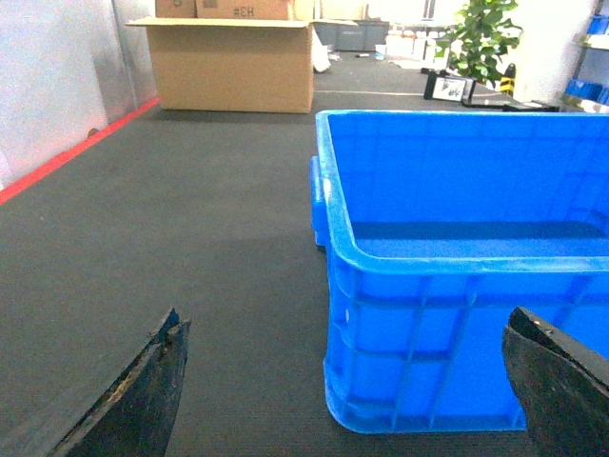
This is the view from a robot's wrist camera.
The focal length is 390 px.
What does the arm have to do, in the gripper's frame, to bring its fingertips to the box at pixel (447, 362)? right: 80mm, down: 129mm, forward: 100mm
